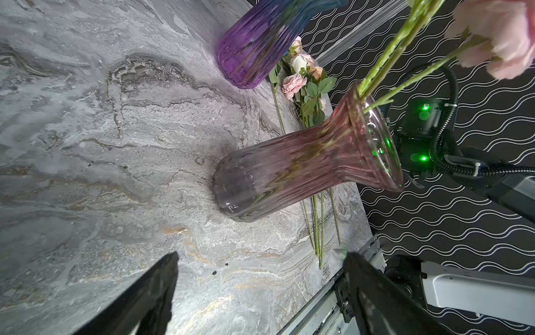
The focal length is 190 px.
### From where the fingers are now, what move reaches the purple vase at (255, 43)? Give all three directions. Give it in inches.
left by 0.6, up by 4.3 and forward by 12.3

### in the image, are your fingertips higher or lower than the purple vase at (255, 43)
Lower.

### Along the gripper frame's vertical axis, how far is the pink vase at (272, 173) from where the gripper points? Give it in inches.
down by 0.8

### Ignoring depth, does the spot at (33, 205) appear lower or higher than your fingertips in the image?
Higher.

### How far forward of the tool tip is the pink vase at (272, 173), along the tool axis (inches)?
4.6

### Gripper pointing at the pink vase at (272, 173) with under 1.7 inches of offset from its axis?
Yep.

